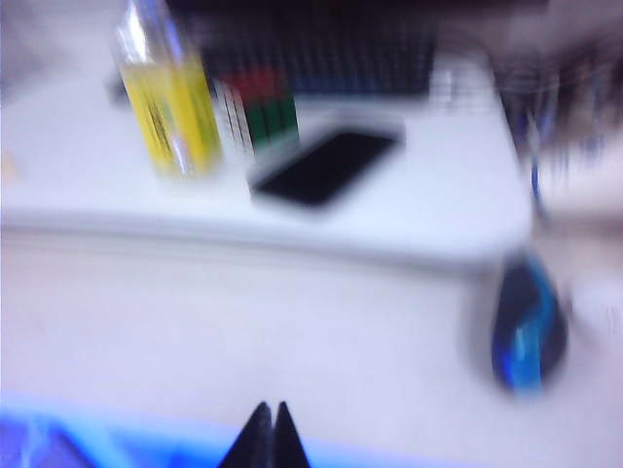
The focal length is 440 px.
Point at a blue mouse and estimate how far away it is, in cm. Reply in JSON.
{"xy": [528, 327], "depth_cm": 24.5}
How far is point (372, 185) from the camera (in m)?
0.367
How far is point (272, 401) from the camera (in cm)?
28.2
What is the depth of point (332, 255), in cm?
38.5
